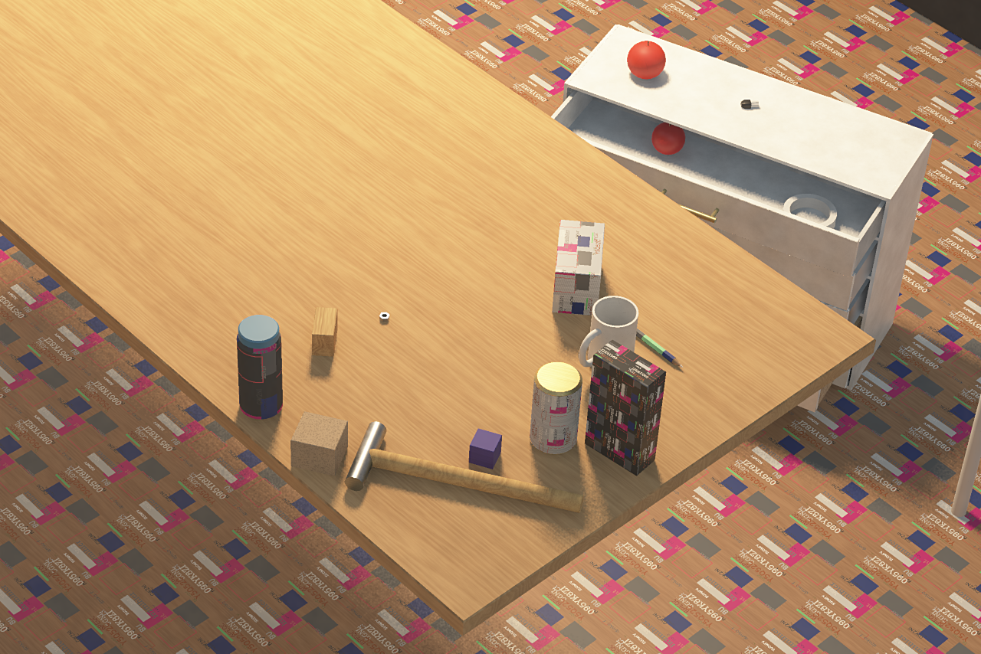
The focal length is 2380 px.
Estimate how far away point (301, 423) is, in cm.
325.2
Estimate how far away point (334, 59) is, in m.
3.945
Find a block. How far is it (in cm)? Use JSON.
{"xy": [324, 331], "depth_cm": 340.2}
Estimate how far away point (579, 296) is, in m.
3.489
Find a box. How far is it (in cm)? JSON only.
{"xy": [625, 407], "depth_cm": 321.5}
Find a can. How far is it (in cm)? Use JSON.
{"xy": [556, 407], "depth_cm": 323.5}
